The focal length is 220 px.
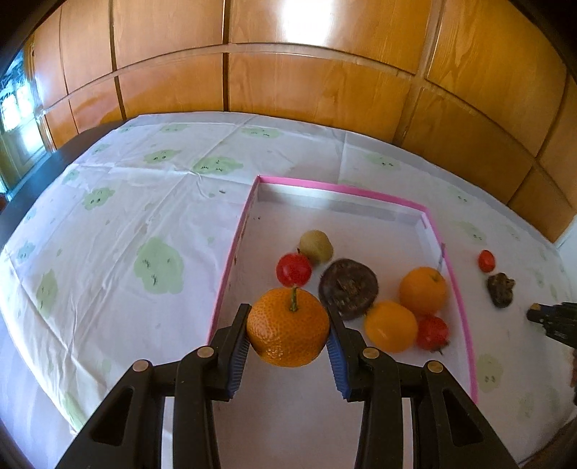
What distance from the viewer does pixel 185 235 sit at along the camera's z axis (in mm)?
193

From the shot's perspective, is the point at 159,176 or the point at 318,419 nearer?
the point at 318,419

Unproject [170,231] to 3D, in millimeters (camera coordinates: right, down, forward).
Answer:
(-114, -20, 194)

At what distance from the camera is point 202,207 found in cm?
21.5

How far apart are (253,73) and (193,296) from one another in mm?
433

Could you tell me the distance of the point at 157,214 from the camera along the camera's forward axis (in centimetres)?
20.7

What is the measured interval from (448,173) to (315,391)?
473 millimetres

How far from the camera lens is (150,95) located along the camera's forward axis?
0.393 meters

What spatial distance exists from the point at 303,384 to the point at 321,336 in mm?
62

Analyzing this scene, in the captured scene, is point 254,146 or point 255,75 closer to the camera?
point 254,146

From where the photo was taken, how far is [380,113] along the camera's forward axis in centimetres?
34.7

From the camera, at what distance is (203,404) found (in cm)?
4.9

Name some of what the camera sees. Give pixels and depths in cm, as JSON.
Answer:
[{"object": "strawberry", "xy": [432, 332], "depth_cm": 13.0}, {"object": "smooth orange fruit", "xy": [390, 326], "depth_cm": 12.4}, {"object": "rough dark brown fruit", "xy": [349, 289], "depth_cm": 14.2}, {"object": "pink-rimmed tray", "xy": [461, 314], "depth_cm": 13.4}, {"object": "dimpled orange mandarin", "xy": [287, 330], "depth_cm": 8.5}]

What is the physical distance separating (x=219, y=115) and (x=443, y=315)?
0.495 m

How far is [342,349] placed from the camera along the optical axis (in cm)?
7.6

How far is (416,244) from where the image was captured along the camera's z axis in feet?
0.687

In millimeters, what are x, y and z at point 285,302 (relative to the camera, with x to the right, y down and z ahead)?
(0, 22, 94)

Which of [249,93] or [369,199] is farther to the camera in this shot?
[249,93]
